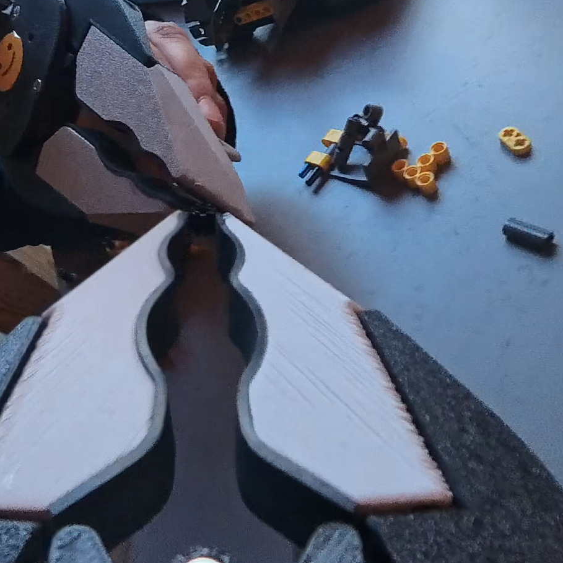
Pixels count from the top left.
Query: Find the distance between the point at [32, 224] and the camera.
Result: around 35.5 cm
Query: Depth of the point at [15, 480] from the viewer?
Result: around 6.2 cm
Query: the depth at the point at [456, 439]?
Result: around 7.8 cm
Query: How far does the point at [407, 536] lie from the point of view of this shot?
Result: around 6.4 cm
